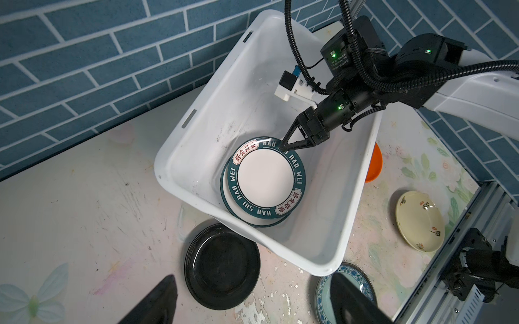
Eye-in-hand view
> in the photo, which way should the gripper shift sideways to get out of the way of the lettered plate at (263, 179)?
left
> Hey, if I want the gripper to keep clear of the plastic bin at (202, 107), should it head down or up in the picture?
down
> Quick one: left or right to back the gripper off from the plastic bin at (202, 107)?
right
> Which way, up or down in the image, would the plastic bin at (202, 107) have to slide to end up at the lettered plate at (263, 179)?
down
